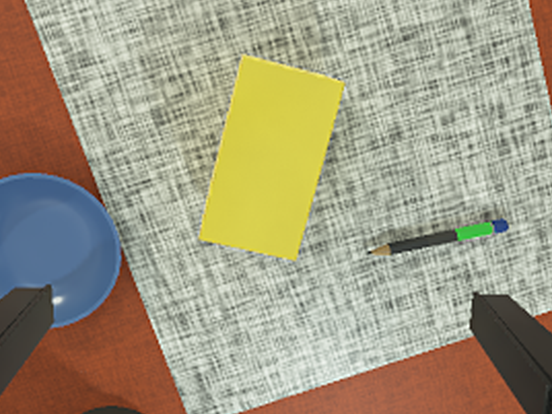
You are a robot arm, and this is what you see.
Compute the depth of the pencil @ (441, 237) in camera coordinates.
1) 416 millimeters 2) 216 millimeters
1) 416 millimeters
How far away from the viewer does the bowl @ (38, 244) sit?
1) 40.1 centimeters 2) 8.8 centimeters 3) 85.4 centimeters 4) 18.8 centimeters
1) 40.1 centimeters
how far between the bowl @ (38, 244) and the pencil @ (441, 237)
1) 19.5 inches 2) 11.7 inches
2) 11.7 inches
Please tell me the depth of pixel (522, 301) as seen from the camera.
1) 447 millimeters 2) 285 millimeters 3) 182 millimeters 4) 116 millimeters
1) 447 millimeters
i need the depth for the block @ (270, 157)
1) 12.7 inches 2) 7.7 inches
1) 12.7 inches
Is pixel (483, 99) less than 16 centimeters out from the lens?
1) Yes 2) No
2) No
